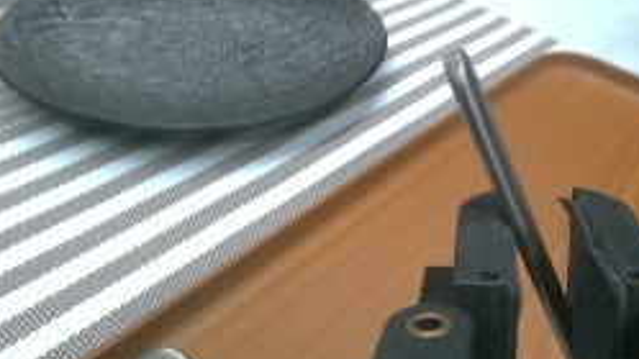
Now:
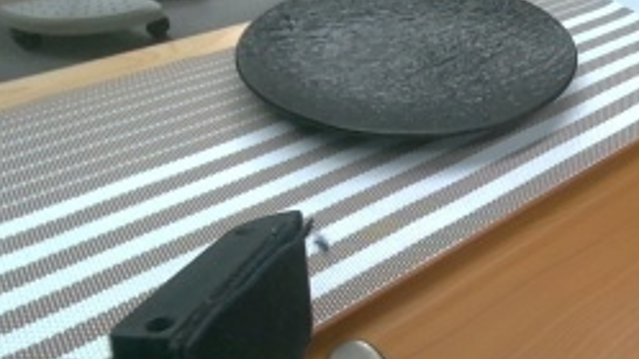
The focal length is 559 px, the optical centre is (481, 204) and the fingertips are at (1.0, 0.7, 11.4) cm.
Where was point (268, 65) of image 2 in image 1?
[35, 59]
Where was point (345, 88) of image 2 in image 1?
[136, 81]
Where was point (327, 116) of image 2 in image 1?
[114, 114]
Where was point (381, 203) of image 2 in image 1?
[186, 201]
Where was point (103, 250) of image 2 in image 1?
out of view
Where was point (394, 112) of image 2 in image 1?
[194, 104]
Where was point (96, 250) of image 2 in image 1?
out of view
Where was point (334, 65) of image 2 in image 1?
[122, 56]
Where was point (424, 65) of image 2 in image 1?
[228, 53]
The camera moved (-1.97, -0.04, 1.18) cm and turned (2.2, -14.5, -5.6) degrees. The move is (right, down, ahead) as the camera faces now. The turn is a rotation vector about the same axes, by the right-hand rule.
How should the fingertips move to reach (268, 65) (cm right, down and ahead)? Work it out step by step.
Same point in image 1: (35, 59)
Lens distortion: small, but the parallax is too slight for a reliable depth
Depth ≈ 32.2 cm
Right of the camera ≈ -12.4 cm
Down from the camera ≈ -8.1 cm
Offset = (right, down, depth) - fingertips = (-12.4, -8.1, 32.2) - (1.0, 0.7, 11.4) = (-13.4, -8.8, 20.8) cm
Is that point where the fingertips would close? no
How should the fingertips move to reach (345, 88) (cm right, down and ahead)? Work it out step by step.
Same point in image 1: (136, 81)
Lens distortion: small, but the parallax is too slight for a reliable depth
Depth ≈ 32.2 cm
Right of the camera = (x - centre x) · depth / focal length = (345 - 481) · 32.2 / 559 = -7.8 cm
Down from the camera = (y - centre y) · depth / focal length = (88 - 204) · 32.2 / 559 = -6.7 cm
Offset = (right, down, depth) - fingertips = (-7.8, -6.7, 32.2) - (1.0, 0.7, 11.4) = (-8.8, -7.4, 20.8) cm
Is that point where the fingertips would close? no
